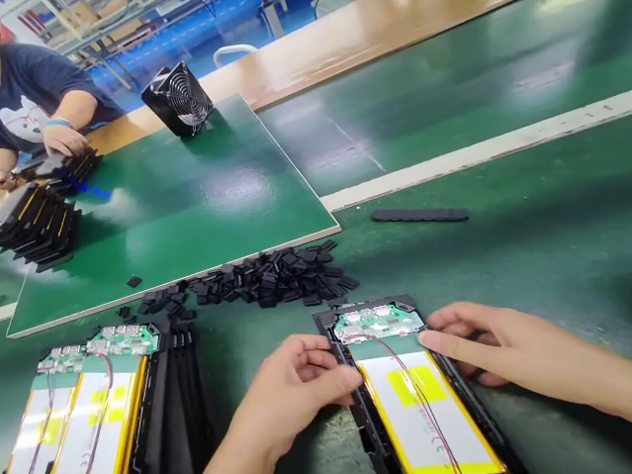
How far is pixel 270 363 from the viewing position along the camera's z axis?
11.62 inches

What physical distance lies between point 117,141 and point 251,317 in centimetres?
88.9

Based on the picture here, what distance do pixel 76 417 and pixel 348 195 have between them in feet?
1.479

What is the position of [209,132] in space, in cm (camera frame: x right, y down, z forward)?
(-25.8, -34.6, 70.9)

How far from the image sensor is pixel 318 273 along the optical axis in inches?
16.12

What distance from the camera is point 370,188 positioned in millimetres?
476

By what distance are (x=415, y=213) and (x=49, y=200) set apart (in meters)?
0.691

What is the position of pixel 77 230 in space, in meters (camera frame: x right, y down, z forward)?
(-0.505, -0.014, 0.562)

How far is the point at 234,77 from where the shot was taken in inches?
116.82

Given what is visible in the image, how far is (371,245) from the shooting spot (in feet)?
1.407

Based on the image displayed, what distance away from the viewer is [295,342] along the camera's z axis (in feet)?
1.073

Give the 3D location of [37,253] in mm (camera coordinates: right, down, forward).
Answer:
(-534, 49, 493)

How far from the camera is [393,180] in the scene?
47.7 cm

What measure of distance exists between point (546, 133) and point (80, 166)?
0.915m

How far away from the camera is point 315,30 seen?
77.31 inches

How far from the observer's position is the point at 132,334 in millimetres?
284

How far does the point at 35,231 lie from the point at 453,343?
2.132 ft

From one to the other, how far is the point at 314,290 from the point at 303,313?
3.9 centimetres
